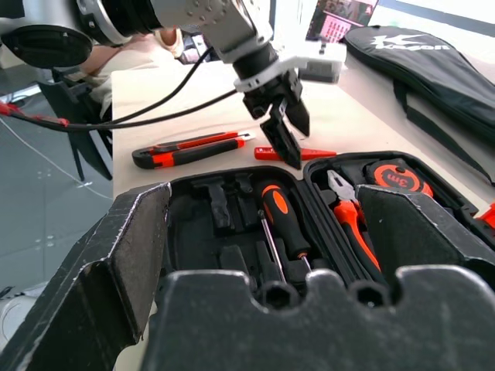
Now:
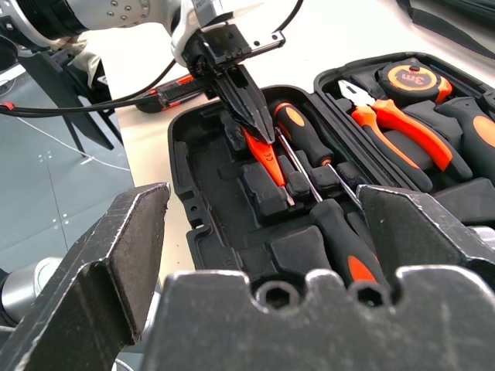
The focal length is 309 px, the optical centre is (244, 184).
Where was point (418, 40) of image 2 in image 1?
[410, 137]
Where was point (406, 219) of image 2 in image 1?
on the gripper
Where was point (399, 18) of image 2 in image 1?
[394, 112]
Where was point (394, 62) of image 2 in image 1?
[382, 160]
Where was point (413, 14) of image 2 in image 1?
[407, 110]
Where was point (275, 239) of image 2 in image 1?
hidden
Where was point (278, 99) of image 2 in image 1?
[269, 179]
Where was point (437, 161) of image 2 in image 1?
hidden
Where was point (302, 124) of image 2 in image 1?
[286, 211]
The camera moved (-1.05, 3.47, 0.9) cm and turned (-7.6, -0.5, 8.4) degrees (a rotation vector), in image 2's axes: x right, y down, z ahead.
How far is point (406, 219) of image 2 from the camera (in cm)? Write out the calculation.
In image 1: it moves with the camera, so can't triangulate
Depth by eye ≈ 7.4 cm
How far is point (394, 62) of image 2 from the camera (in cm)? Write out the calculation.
In image 1: (382, 160)
Lens distortion: small
Without the rotation = (382, 160) rotated by (7.6, 0.5, -8.4) degrees = (380, 97)
Disparity in y = 97 - 62 = 35 px
Pixels from centre = 97 - 184 = -87 px
Depth = (focal length * move down - pixels from centre * move ahead) / disparity = (309 * 3.47 - (-87) * 0.9) / 35 = (1072.23 - (-78.3)) / 35 = 1150.53 / 35 = 32.9 cm
